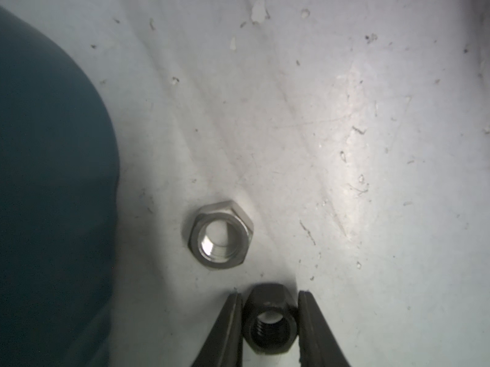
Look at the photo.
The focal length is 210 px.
Is the silver nut seen at 222,231 under 0.06 metres wide?
A. No
B. Yes
B
Tell me whether the black nut seen at 267,293 needs to go down or up in the image to reach the silver nut seen at 222,231.
A. up
B. down
A
